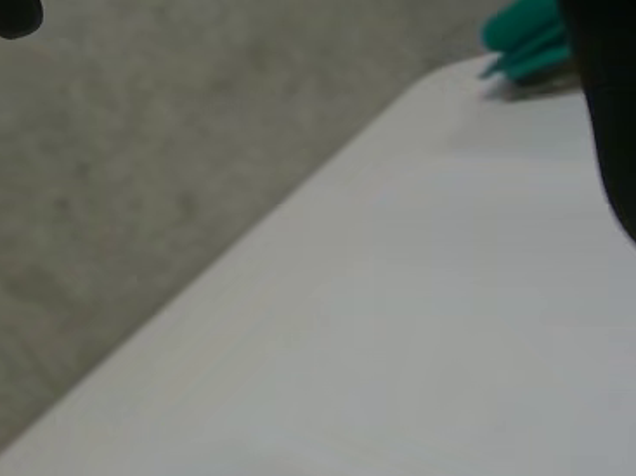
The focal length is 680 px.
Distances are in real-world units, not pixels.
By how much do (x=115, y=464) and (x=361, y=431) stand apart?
0.675 ft

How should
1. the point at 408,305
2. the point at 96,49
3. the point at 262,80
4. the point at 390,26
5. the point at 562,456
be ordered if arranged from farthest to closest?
1. the point at 390,26
2. the point at 262,80
3. the point at 96,49
4. the point at 408,305
5. the point at 562,456

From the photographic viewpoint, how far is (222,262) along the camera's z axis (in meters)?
0.75

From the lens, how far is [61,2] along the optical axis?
64.2 cm

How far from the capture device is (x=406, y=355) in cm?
43.4

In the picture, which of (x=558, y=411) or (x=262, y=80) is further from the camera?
(x=262, y=80)

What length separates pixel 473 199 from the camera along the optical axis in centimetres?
56.5

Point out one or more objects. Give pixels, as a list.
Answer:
- green folded cloth [522, 44]

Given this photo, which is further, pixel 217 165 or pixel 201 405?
pixel 217 165

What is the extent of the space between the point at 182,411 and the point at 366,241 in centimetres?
21.0

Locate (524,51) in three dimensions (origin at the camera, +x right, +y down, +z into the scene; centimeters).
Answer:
(20.3, -18.5, 67.0)

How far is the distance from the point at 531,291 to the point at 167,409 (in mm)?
283

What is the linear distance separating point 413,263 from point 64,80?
0.39 m

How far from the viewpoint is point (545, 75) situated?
2.307 ft

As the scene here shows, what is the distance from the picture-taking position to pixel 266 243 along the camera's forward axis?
724mm

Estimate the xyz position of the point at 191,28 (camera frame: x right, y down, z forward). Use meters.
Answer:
(-0.141, -0.235, 0.738)

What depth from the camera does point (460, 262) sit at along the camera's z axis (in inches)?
19.51

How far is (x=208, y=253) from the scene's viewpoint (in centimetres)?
75.3
